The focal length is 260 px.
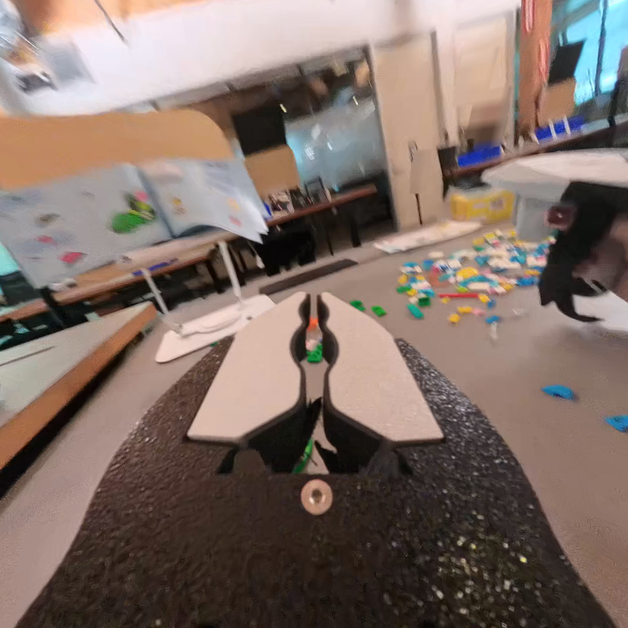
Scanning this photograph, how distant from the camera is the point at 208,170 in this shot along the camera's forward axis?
1.553ft

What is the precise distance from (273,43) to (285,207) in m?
2.82

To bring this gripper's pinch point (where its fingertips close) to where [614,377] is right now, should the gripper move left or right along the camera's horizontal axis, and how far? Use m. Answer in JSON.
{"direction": "right", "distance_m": 0.213}

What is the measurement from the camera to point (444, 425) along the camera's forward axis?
6.7cm

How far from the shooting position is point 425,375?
0.264 ft

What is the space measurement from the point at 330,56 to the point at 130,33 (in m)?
2.27

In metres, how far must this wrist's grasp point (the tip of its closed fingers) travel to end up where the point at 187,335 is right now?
0.44

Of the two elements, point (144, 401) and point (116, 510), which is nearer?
point (116, 510)

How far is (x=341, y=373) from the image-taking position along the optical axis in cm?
8.1

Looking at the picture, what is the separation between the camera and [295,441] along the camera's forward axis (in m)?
0.08

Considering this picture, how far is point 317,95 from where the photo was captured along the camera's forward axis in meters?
3.51

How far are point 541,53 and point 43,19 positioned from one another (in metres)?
4.96

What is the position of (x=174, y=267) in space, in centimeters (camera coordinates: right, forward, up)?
(-89.3, 168.6, 29.6)

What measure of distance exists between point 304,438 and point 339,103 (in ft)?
14.85

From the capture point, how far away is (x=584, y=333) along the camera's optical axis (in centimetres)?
23.2

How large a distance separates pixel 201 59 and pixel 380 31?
2.27 metres

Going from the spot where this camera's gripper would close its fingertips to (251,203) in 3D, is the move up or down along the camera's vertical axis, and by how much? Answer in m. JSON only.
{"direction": "up", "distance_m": 0.204}

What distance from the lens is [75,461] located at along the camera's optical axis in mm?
268

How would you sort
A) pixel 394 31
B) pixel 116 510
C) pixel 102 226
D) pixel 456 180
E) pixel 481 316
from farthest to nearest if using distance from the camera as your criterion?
pixel 394 31
pixel 456 180
pixel 102 226
pixel 481 316
pixel 116 510

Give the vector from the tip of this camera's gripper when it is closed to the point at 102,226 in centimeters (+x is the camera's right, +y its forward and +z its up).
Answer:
(-30.5, 23.6, 11.7)

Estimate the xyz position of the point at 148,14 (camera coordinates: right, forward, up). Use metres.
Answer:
(-1.770, 2.810, 3.193)

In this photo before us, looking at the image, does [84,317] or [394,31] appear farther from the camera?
[394,31]

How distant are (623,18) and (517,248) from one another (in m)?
6.02

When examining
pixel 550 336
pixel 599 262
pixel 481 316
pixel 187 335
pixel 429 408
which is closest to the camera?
pixel 429 408

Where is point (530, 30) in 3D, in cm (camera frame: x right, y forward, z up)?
(214.0, 260.9, 280.7)

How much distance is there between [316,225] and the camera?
6.010ft

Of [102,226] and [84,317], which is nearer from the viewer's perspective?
[102,226]
